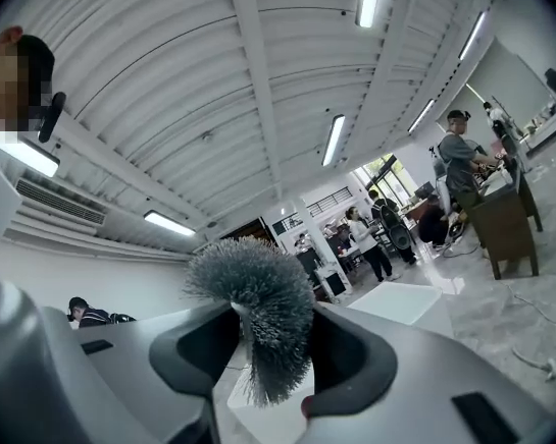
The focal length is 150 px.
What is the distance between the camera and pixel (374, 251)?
About 264 cm
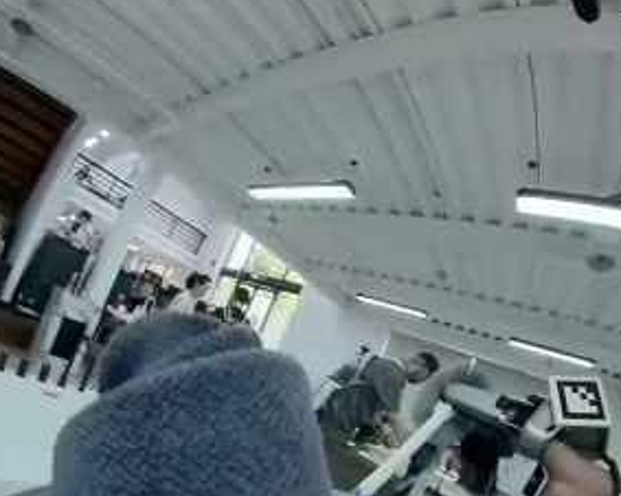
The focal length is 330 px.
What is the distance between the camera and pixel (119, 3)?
About 182 cm
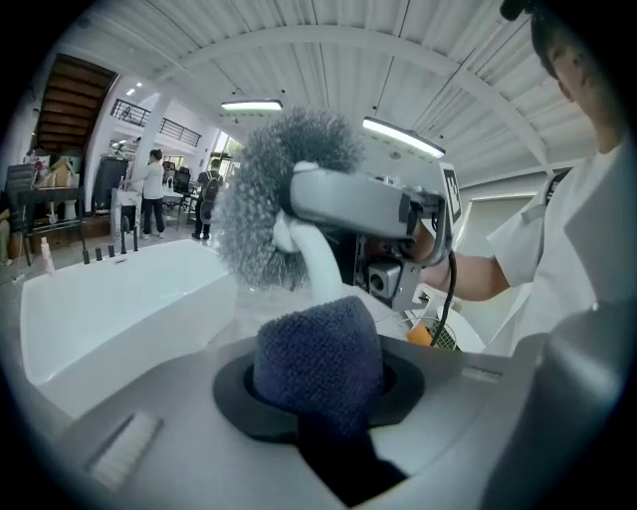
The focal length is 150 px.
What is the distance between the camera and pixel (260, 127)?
About 8 cm
